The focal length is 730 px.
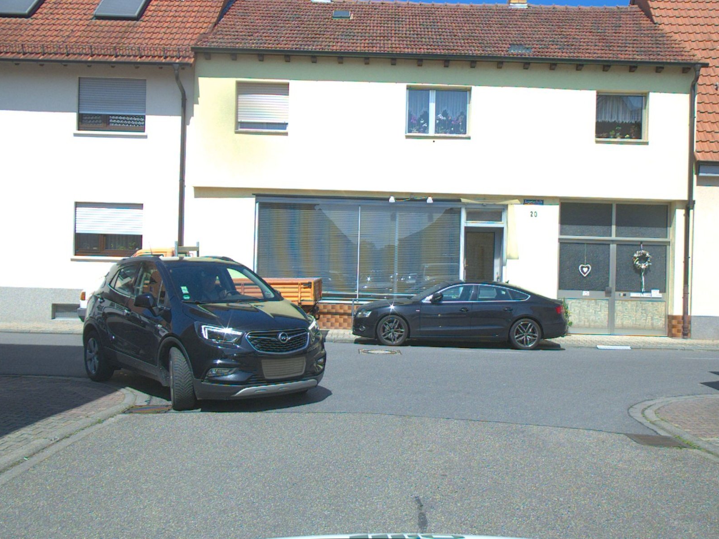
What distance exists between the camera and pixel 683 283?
1805 cm

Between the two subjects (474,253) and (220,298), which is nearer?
(220,298)

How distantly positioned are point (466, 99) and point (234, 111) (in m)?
5.88

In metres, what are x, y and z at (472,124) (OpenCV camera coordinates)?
(2.81, -3.45, 18.03)

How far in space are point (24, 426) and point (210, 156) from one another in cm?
1199

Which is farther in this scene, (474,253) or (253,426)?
(474,253)

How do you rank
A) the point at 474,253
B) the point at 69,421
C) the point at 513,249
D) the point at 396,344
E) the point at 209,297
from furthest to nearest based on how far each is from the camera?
the point at 474,253, the point at 513,249, the point at 396,344, the point at 209,297, the point at 69,421

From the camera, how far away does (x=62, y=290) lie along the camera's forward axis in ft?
59.9

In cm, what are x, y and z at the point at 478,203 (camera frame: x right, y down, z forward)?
(300, -157, 1816)

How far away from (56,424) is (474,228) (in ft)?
43.7

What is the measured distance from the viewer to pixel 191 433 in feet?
22.0

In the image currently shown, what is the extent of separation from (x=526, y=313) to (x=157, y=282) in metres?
8.43

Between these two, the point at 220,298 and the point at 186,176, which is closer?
the point at 220,298

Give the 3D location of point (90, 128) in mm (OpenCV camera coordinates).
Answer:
(-6802, -3408, 18404)

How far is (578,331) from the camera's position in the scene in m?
18.4

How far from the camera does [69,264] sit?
18266 mm

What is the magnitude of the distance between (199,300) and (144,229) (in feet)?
31.2

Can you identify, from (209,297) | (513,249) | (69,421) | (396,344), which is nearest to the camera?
(69,421)

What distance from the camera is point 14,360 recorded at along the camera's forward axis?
11871 millimetres

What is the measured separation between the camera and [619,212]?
1836cm

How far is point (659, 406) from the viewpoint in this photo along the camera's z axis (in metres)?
9.16

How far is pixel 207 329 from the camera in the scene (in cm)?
770

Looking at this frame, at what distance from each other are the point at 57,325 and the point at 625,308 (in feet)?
46.8
